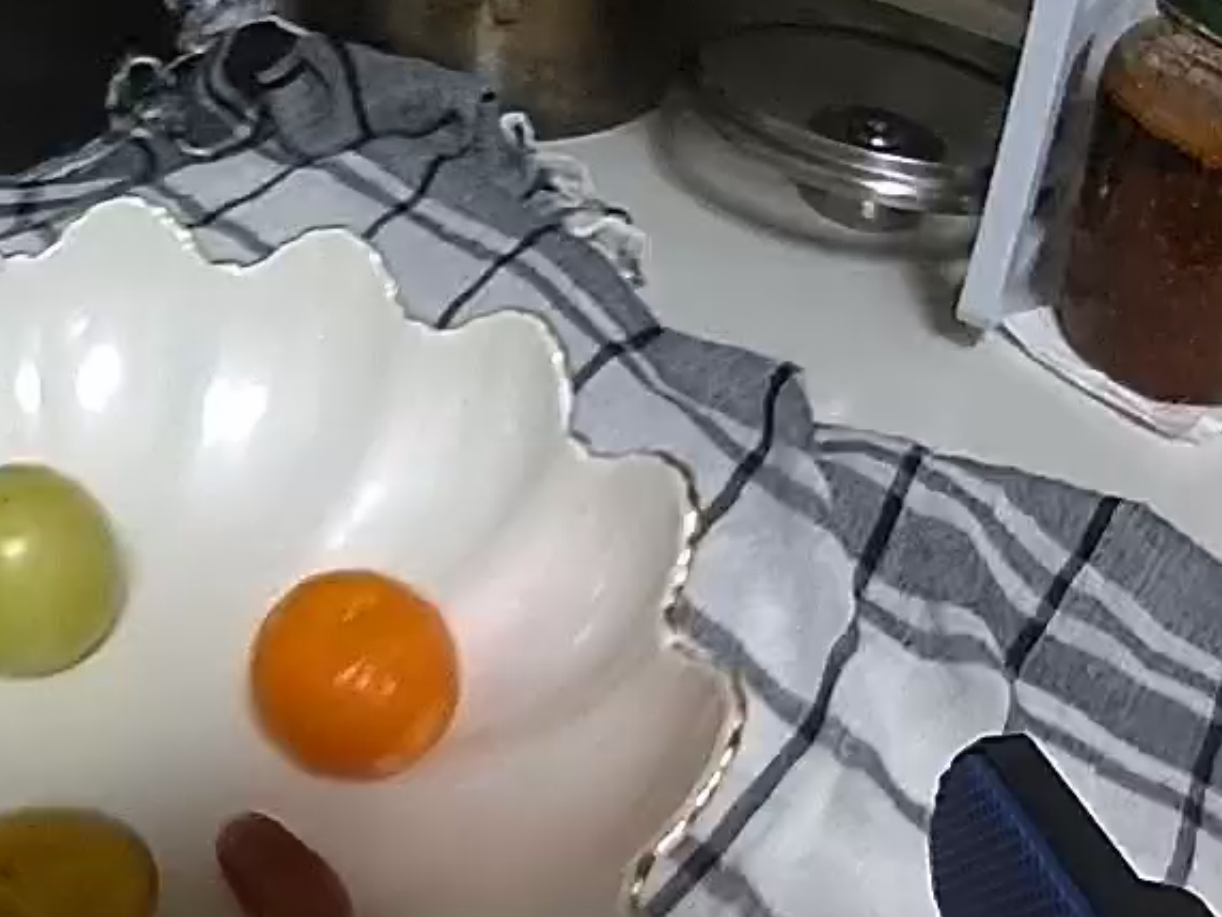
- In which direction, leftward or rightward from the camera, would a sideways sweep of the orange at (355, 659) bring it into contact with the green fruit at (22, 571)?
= leftward
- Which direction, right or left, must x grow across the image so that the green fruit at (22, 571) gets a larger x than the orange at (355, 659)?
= left
